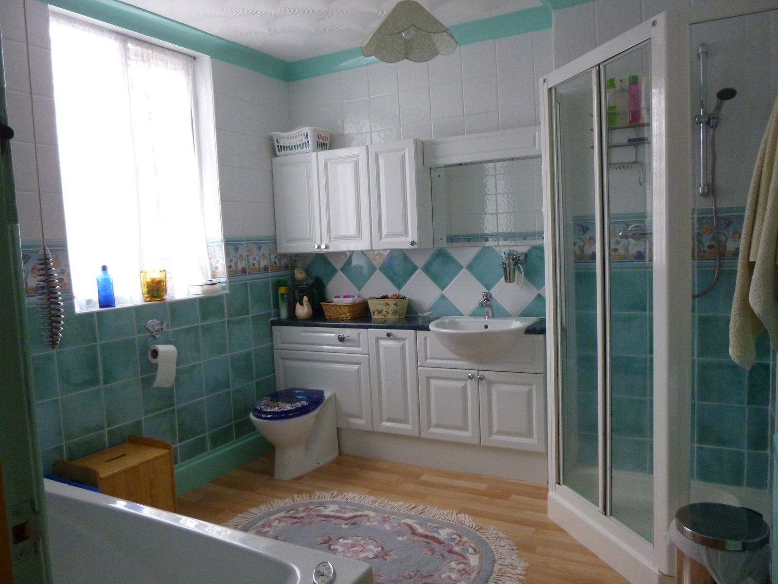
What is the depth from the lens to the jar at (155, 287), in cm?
289.3
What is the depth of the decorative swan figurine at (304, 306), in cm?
347.6
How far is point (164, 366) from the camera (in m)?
2.709
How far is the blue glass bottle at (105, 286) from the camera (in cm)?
259.5
